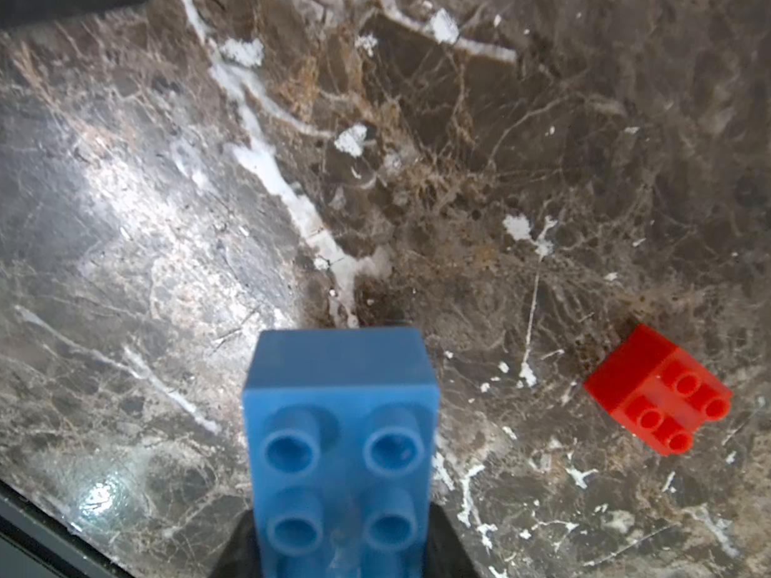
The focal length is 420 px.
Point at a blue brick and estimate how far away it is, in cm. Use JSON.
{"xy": [339, 396], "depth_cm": 6.8}
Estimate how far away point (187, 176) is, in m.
0.135
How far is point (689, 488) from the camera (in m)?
0.189
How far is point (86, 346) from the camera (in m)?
0.154
